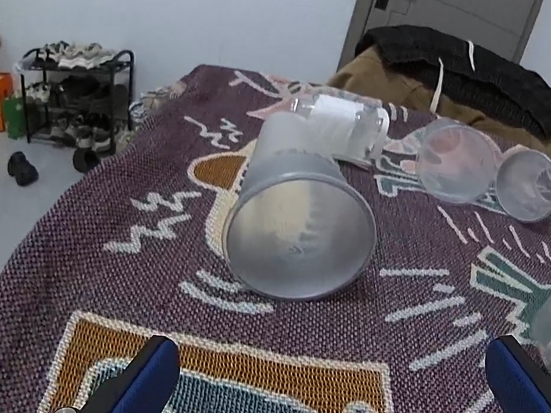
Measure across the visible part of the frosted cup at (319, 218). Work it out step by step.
True size ≈ 8.2 cm
Edge pixels: (241, 189), (376, 240)
Size in the image = √((376 − 241)² + (240 − 189)²) = 144 px
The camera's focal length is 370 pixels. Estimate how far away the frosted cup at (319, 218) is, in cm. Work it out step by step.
Distance = focal length × true size / size in the image = 370 × 8.2 / 144 = 21.1 cm
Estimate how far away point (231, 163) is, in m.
0.341
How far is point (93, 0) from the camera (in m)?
1.293
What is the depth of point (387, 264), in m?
0.280
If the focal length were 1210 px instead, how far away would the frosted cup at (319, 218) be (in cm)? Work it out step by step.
Distance = focal length × true size / size in the image = 1210 × 8.2 / 144 = 68.9 cm
